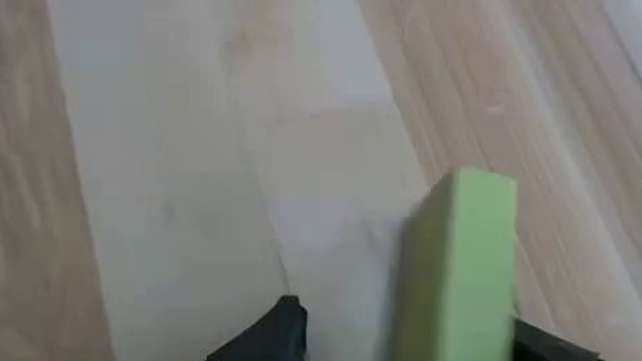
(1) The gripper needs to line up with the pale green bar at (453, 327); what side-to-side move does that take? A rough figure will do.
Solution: 0.01 metres right.
